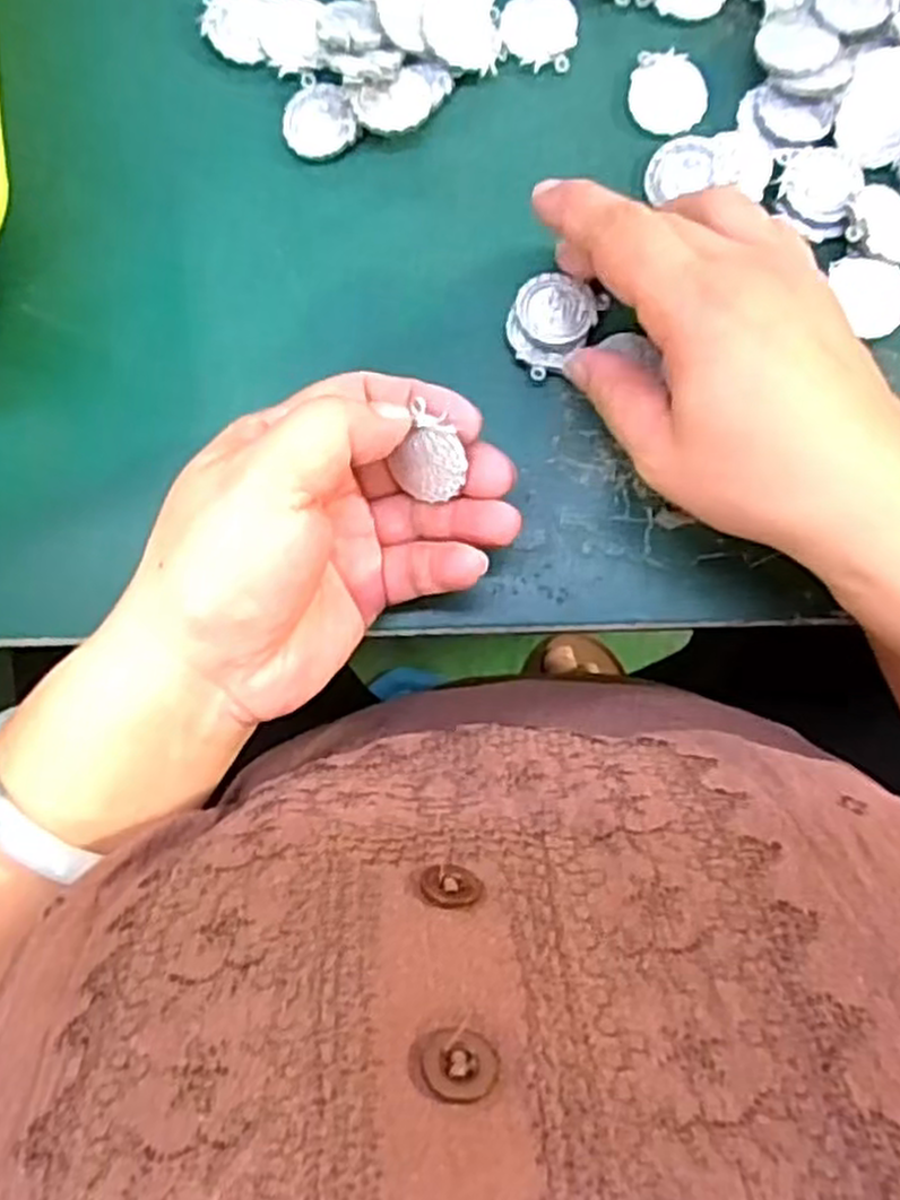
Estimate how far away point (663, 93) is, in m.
0.308
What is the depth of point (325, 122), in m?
0.306
